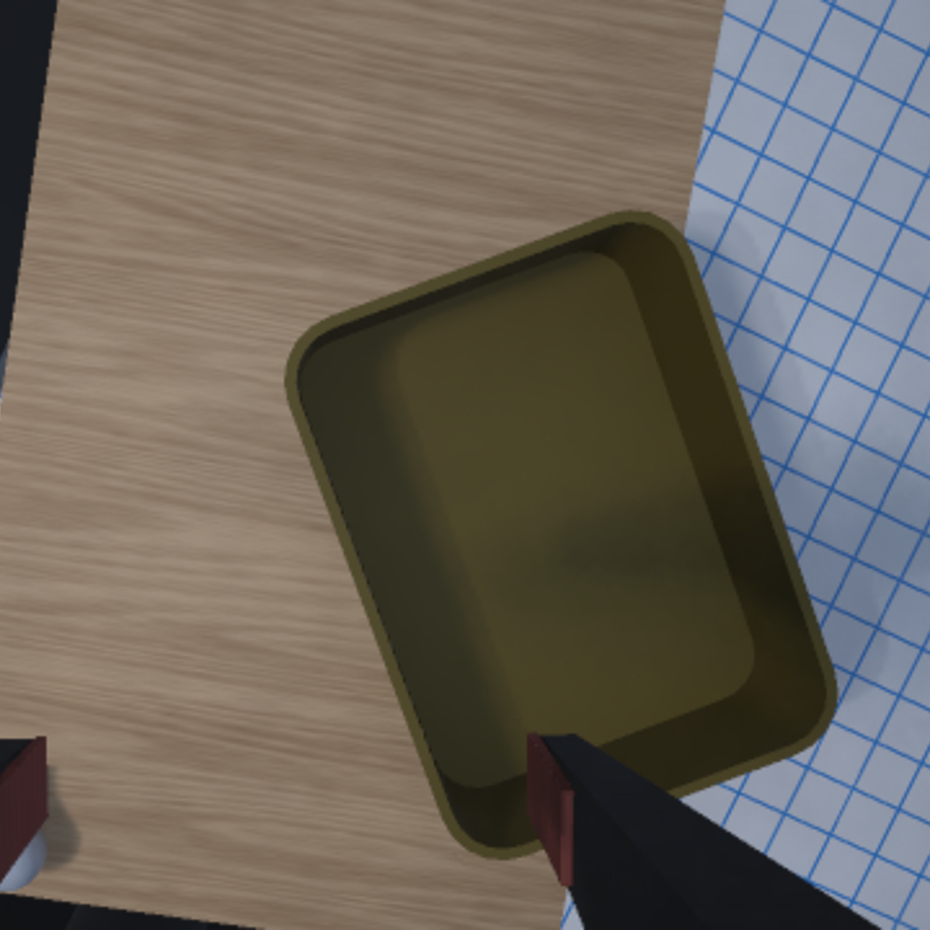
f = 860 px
| point (616,133)/the bin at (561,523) closer to jaws | the bin |
| tool-frame planar TCP move to point (644,432) | right: 13.6 cm, up: 6.1 cm |
| point (246,362) alignment move from the gripper axis | left: 2.8 cm, up: 8.9 cm |
| measured depth of point (644,432) | 35.2 cm |
| point (246,362) offset from fingertips along pointing direction | 19.1 cm |
